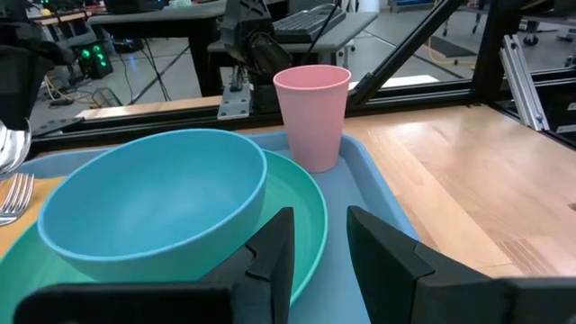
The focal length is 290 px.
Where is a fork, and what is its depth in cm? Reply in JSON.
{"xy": [16, 202], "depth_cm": 31.0}
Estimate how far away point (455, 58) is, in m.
3.291
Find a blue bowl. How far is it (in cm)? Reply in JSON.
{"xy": [150, 214], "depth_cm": 25.7}
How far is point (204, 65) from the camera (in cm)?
83.8
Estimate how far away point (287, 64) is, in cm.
44.3
